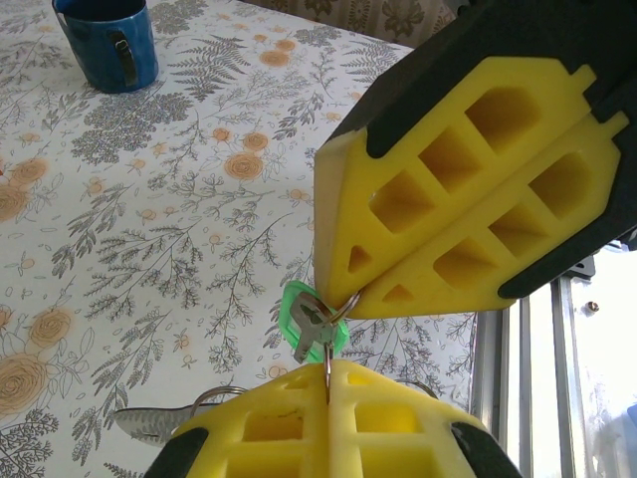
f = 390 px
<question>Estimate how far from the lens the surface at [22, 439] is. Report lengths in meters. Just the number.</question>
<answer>0.242</answer>
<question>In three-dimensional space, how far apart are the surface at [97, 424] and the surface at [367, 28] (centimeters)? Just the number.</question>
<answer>65.8</answer>
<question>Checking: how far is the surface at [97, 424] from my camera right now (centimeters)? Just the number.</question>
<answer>25.1</answer>
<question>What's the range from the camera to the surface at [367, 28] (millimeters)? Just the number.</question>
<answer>647</answer>
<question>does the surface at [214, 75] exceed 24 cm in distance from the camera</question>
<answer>Yes</answer>
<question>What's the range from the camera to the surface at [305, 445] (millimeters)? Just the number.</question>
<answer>59</answer>
